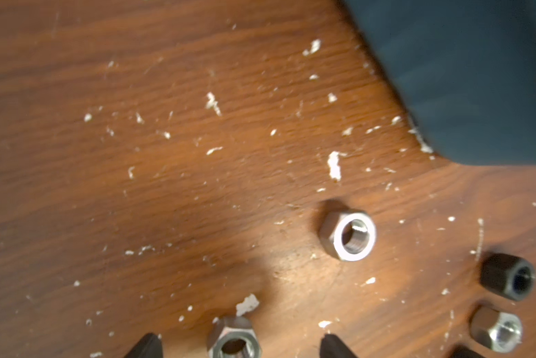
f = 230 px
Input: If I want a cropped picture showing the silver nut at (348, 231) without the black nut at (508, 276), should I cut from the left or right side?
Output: Right
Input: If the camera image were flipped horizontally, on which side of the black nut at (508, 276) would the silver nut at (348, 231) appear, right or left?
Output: Right
